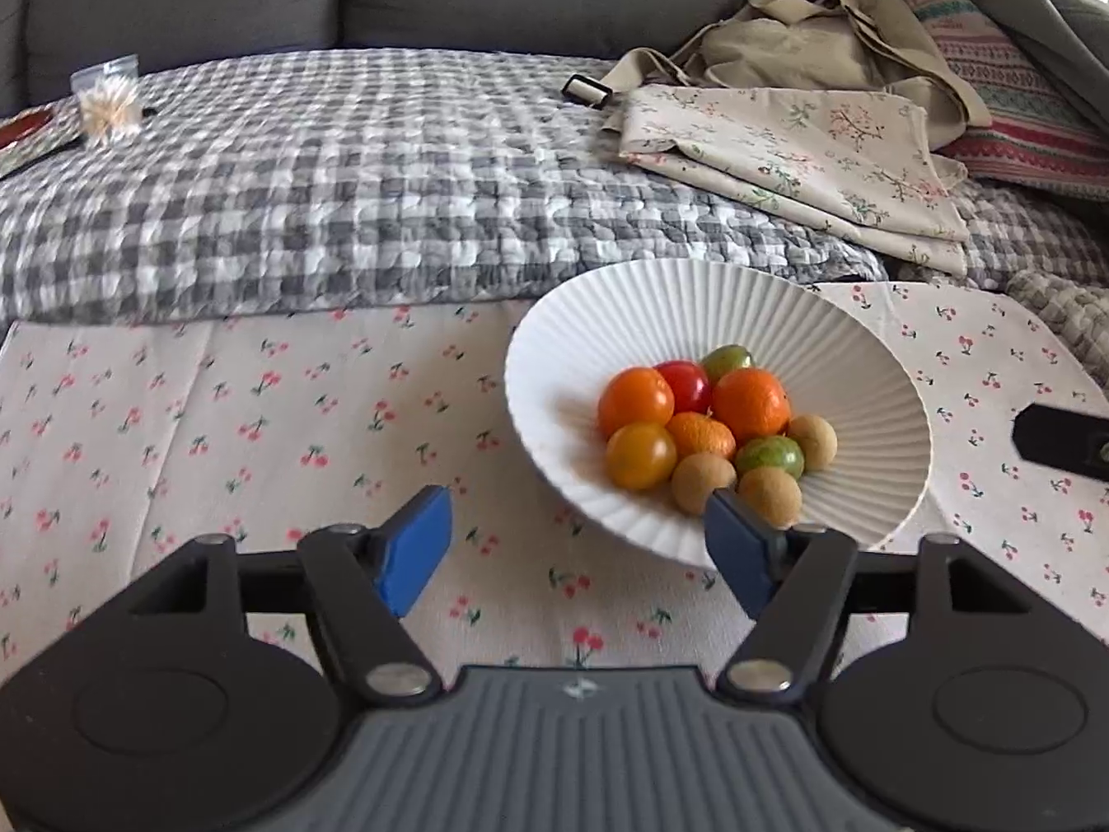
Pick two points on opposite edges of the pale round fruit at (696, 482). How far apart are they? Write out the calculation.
Real span ~ 2.7 cm
Endpoints: (675, 503), (721, 458)
Span in the image = sqrt((721 - 675)**2 + (503 - 458)**2) = 64 px
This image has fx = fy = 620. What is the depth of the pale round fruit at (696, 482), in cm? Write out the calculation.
Distance = focal length * real span / span in the image = 620 * 2.7 / 64 = 26.2 cm
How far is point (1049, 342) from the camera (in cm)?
37.5
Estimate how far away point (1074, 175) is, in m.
0.49
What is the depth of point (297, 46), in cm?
71.7
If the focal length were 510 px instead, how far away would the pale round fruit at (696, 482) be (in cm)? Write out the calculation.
Distance = focal length * real span / span in the image = 510 * 2.7 / 64 = 21.5 cm
